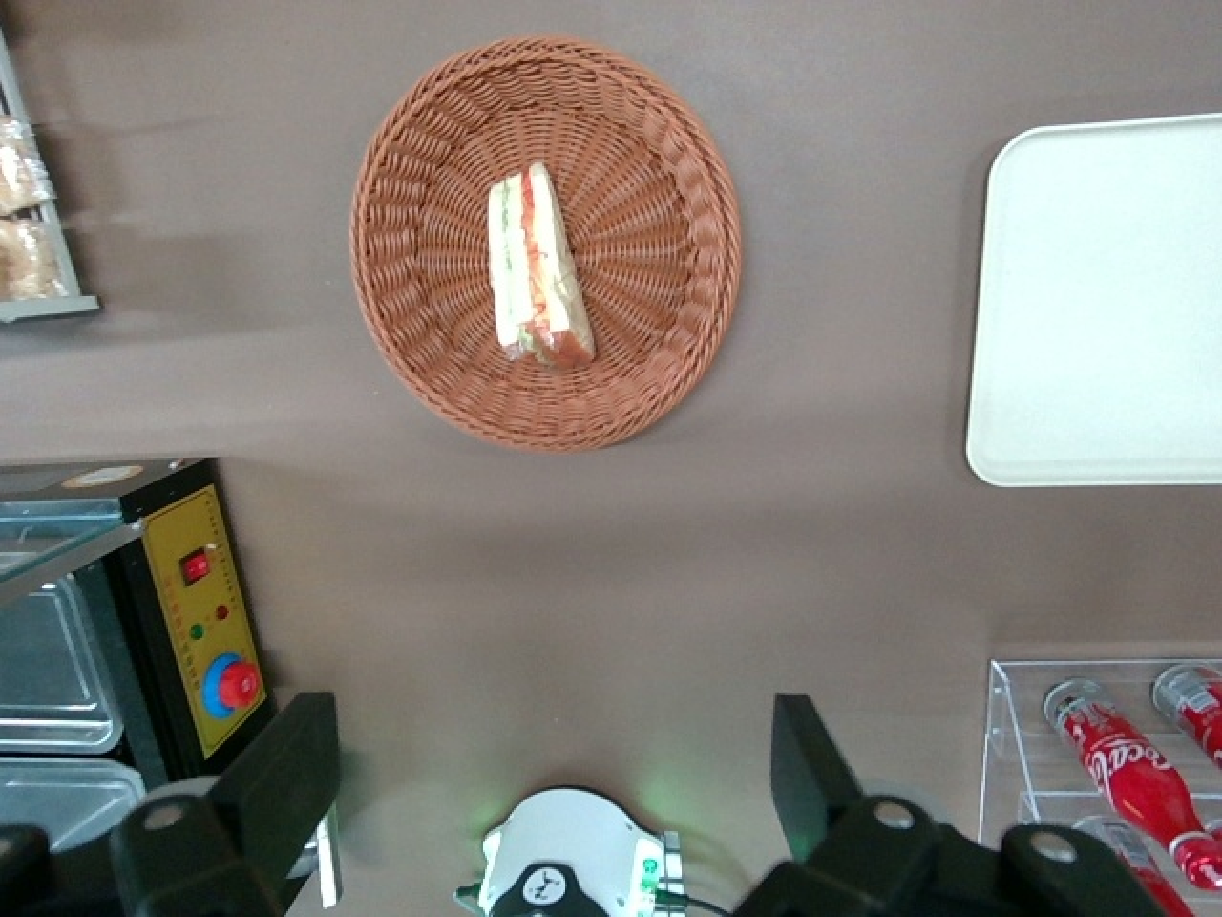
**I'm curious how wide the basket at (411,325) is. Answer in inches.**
~11.5 in.

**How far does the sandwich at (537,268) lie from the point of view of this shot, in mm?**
~510 mm.

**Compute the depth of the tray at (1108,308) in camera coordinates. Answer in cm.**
~54.3 cm.

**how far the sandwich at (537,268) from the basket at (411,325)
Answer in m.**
~0.138 m.

